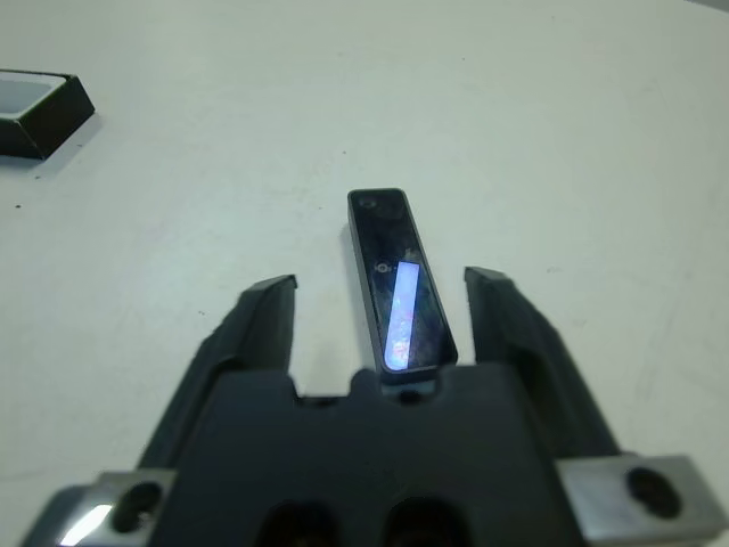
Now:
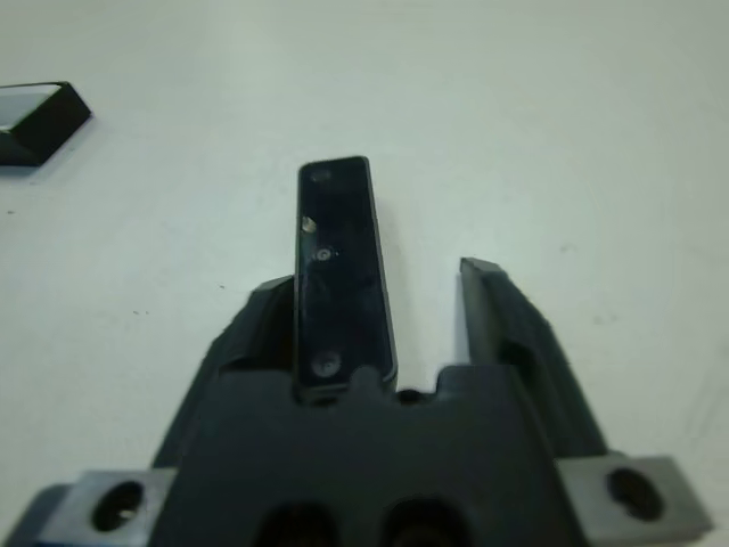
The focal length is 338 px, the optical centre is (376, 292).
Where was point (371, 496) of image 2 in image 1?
on the gripper
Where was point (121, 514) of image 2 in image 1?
on the gripper
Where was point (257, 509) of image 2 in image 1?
on the gripper
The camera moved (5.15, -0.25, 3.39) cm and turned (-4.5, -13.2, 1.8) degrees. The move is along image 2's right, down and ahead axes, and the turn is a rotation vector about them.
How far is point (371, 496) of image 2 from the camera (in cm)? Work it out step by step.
Match in image 1: it moves with the camera, so can't triangulate
Estimated depth ~ 4.5 cm
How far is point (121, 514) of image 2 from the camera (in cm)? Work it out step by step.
Match in image 1: it moves with the camera, so can't triangulate
Estimated depth ~ 5.3 cm
